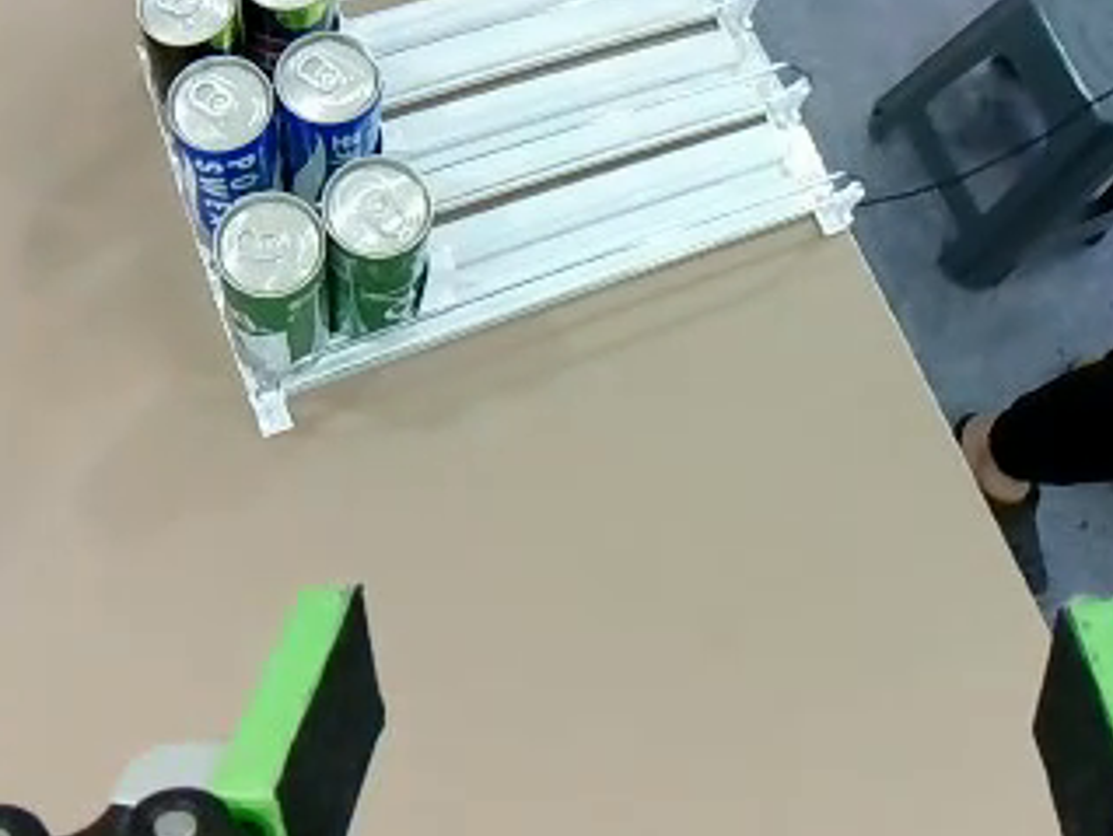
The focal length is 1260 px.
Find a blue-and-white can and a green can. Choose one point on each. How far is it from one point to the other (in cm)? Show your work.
Blue-and-white can: at (218, 99), depth ≈ 57.0 cm
Green can: at (376, 197), depth ≈ 57.3 cm
Gap in the image plane ≈ 9.2 cm
Depth gap = 57.3 − 57.0 = 0.3 cm
Total distance = √(gap in the image plane² + depth gap²) = √(9.2² + 0.3²) = 9.2 cm
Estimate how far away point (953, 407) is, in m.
1.77
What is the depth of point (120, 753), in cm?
57.8
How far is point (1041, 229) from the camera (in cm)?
168.6
